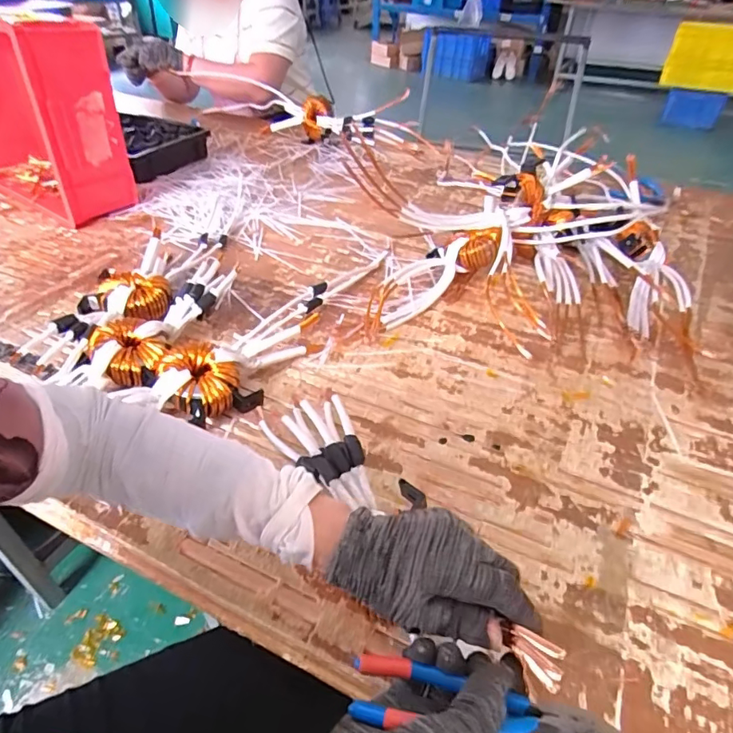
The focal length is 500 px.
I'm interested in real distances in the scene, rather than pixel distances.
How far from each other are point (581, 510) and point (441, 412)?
7.05 inches

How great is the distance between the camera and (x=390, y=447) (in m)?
0.538

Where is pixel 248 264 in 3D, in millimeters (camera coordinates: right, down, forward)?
(-193, -164, 820)

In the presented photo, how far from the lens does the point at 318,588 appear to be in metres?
0.414

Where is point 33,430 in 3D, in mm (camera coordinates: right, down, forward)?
(-211, 41, 307)

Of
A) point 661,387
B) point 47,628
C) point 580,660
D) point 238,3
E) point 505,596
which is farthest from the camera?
point 238,3

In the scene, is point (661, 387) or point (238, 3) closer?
point (661, 387)

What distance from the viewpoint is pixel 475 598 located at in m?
0.298

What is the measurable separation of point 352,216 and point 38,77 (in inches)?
21.17

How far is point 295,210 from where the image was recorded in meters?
0.982

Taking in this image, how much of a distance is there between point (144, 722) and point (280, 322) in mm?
468

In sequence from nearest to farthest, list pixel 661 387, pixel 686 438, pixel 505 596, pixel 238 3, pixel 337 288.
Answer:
pixel 505 596, pixel 686 438, pixel 661 387, pixel 337 288, pixel 238 3

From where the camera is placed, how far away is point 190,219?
0.933 metres

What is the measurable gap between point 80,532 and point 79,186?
67.9cm

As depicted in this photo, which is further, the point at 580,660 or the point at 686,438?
the point at 686,438

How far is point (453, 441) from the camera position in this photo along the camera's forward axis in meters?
0.551

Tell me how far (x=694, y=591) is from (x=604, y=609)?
87 millimetres

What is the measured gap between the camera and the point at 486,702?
0.257 metres

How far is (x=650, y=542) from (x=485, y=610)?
253 mm

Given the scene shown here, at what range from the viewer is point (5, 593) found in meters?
1.096

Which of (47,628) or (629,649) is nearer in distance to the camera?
(629,649)

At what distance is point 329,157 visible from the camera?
1.218 meters

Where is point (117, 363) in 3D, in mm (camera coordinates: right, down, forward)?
(-287, -2, 566)
